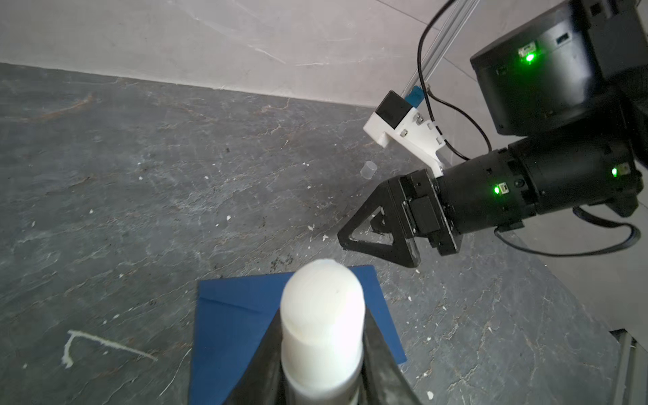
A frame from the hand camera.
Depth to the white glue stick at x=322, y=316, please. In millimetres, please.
The depth is 60 mm.
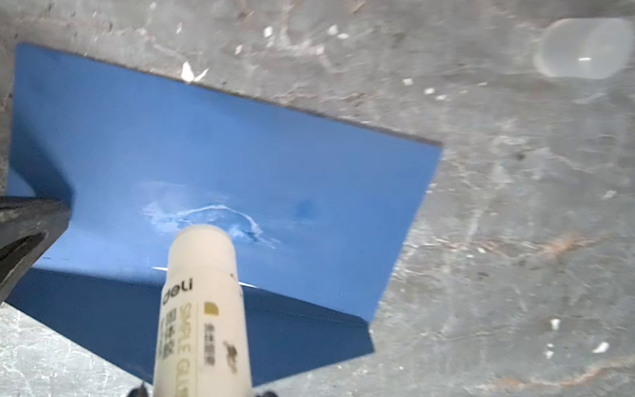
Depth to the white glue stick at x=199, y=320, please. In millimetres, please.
The depth is 98 mm.
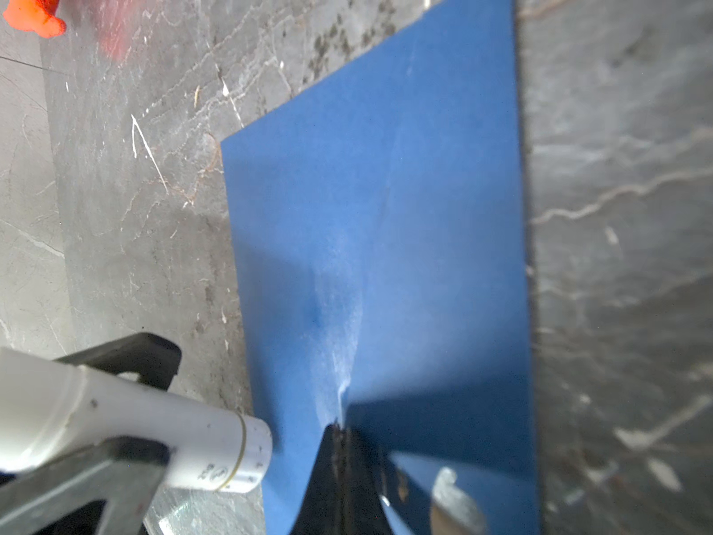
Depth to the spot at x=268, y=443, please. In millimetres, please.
The depth is 119 mm.
